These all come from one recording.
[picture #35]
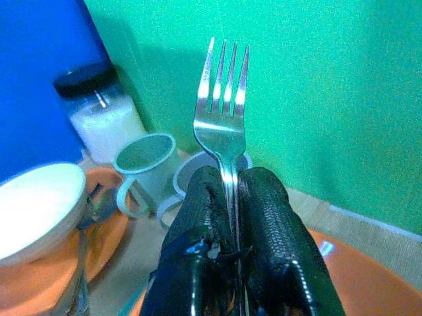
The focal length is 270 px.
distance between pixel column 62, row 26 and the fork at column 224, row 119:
438 mm.
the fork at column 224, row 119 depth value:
127 mm.
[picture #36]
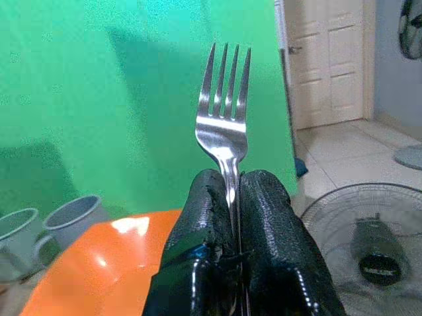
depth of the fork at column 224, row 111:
127 mm.
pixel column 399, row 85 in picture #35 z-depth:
197 mm.
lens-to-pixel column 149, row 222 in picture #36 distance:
358 mm.
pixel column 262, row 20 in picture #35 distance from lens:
239 mm.
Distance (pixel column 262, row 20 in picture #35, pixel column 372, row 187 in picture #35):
192 mm.
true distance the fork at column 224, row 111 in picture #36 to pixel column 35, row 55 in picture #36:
398 mm.
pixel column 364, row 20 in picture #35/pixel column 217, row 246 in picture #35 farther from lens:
Pixel column 364, row 20 in picture #35.
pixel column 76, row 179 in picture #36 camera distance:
465 mm.
